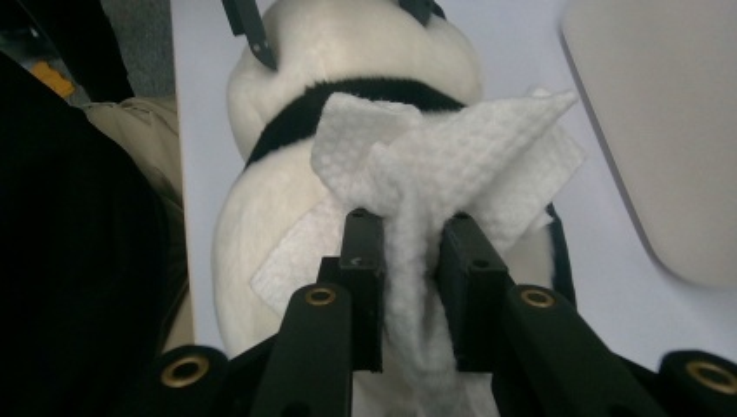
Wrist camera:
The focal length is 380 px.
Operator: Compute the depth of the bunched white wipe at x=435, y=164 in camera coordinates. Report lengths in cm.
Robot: Approximately 9.5 centimeters
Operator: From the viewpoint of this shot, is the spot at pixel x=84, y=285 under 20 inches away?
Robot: Yes
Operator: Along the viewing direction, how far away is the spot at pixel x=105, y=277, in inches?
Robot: Approximately 11.0 inches
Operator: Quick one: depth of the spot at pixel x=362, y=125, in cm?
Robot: Approximately 10.2 centimeters
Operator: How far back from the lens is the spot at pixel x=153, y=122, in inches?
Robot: Approximately 14.9 inches
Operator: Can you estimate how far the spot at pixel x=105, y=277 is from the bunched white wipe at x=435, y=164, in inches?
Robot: Approximately 11.3 inches
